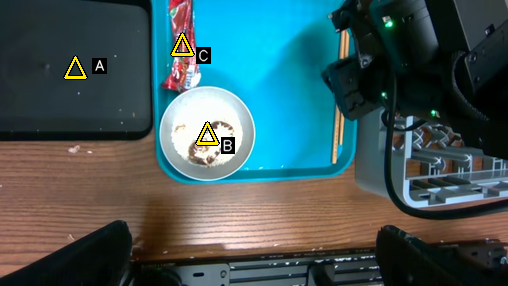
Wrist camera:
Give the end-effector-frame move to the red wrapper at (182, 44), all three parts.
left 9.0 cm, then up 4.3 cm, then forward 26.8 cm
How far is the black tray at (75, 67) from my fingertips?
35.0 cm
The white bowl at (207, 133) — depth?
34.7 cm
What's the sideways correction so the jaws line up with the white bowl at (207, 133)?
left 6.3 cm
